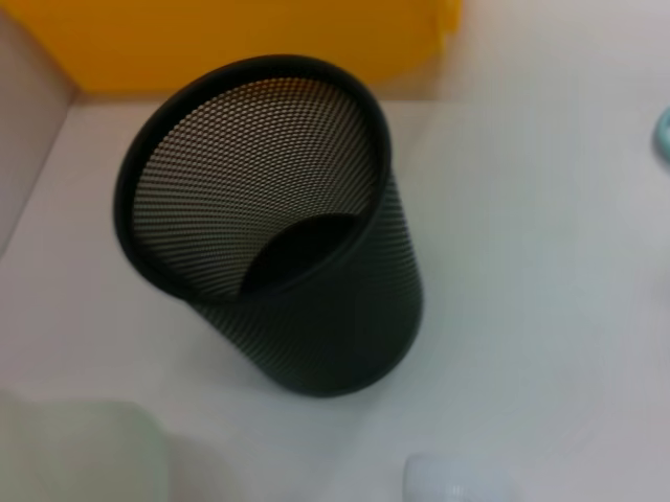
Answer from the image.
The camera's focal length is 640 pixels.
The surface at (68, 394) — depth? That's 28.3 cm.
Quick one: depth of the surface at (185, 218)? Looks like 22.4 cm.
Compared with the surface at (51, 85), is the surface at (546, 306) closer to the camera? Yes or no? yes
